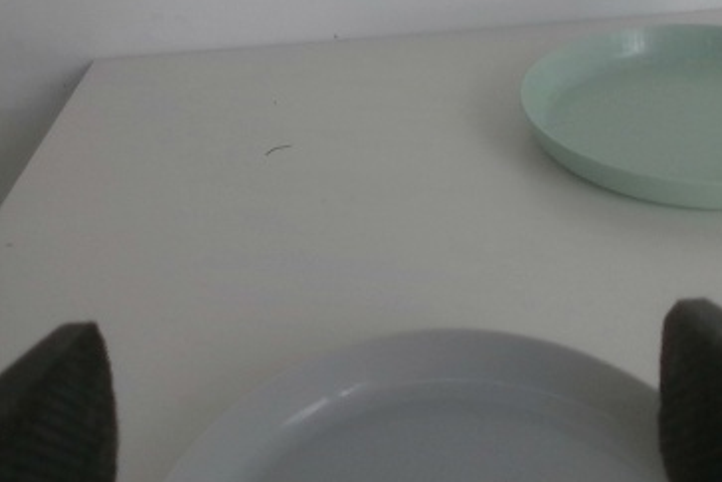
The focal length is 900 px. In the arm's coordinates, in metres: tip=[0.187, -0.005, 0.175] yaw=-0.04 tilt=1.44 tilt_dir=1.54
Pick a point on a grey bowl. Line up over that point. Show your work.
Grey bowl: pixel (428, 421)
Going straight down, the gripper lands: below the picture
Offset right in the picture ≈ 0.013 m
Offset up in the picture ≈ 0.154 m
Picture right, in the arm's axes = (cos(yaw), sin(yaw)) = (cos(-0.04), sin(-0.04)) = (0.999, -0.040)
Picture up, in the arm's axes = (-sin(yaw), cos(yaw)) = (0.040, 0.999)
Move = offset right × picture right + offset up × picture up = 0.013 × (0.999, -0.040) + 0.154 × (0.040, 0.999) = (0.019, 0.153) m
Goal = tip + move = (0.187, -0.005) + (0.019, 0.153) = (0.206, 0.148) m
Length of the move = √(0.019² + 0.153²) = 0.154 m
Lined up before moving (within 0.02 m)? 0.154 ≥ 0.02, so no
